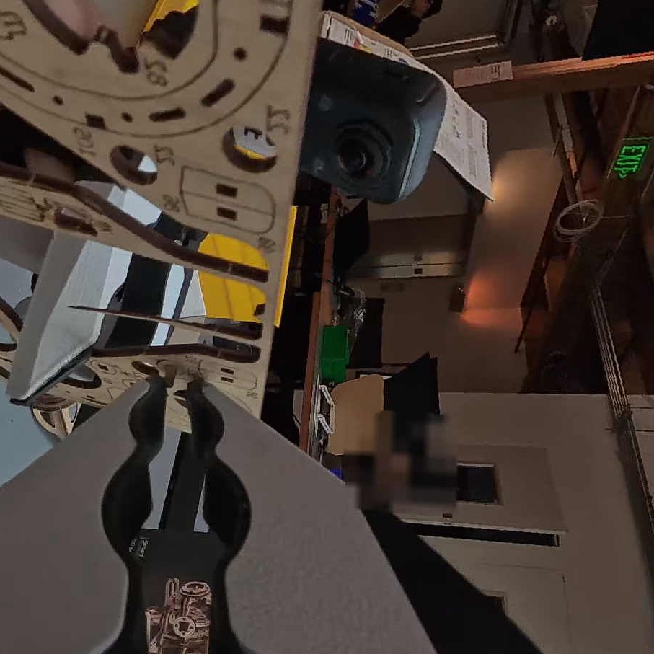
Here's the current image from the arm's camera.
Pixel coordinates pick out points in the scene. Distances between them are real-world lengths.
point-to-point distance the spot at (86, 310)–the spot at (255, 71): 9.7 cm.
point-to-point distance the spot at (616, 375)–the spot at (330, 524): 590.6 cm.
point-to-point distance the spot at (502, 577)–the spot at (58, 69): 523.7 cm.
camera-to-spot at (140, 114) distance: 8.0 cm.
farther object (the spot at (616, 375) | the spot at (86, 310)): The spot at (616, 375).
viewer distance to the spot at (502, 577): 471.3 cm.
